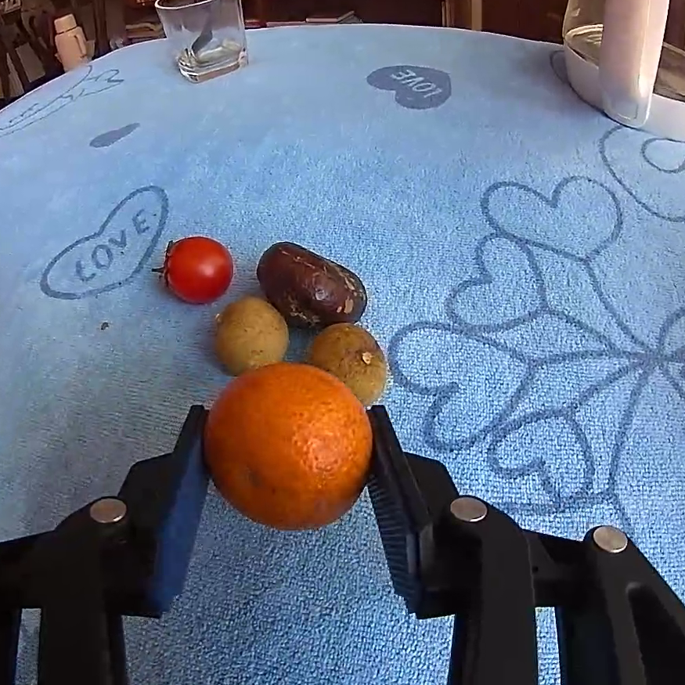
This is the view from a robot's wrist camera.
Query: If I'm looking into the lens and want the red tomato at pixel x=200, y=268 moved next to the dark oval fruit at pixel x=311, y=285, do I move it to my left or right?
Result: left
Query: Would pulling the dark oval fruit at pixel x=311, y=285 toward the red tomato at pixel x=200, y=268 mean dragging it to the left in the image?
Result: yes
